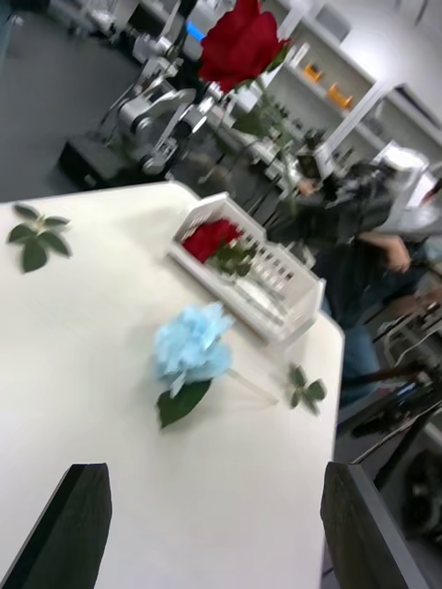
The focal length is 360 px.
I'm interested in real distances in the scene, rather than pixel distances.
The spot at pixel <201, 380> from the spot at pixel <226, 582>, distance?
Answer:
about 237 mm
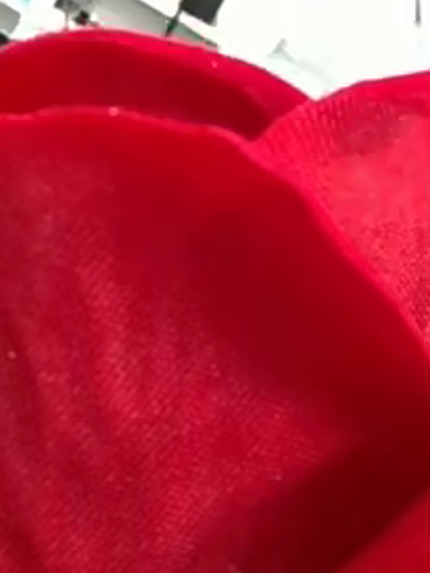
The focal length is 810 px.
The spot at pixel <209, 1> from the spot at pixel <321, 58>, distance?
Answer:
about 868 mm
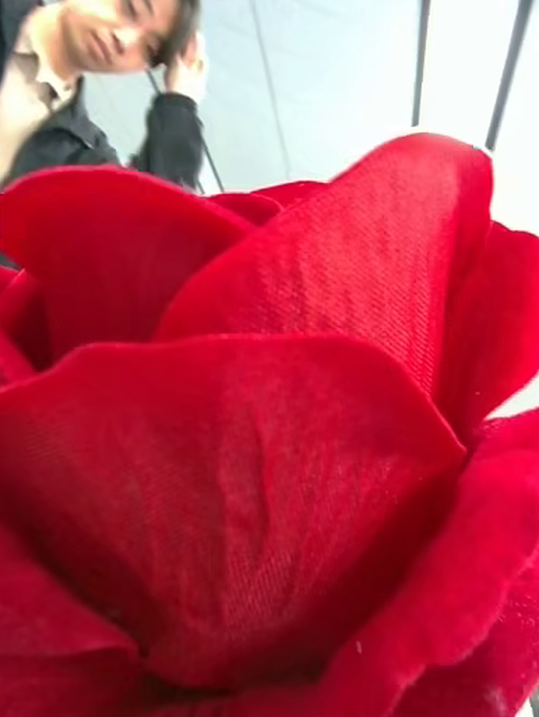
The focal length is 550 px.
The spot at pixel <388, 2> from the spot at pixel <30, 165>, distance?
Answer:
about 1475 mm
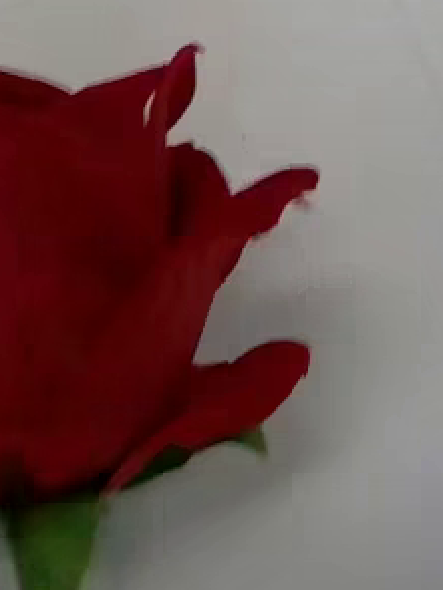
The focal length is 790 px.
The spot at pixel <409, 63> from the spot at pixel <232, 164>, distance?
Answer:
about 48 mm
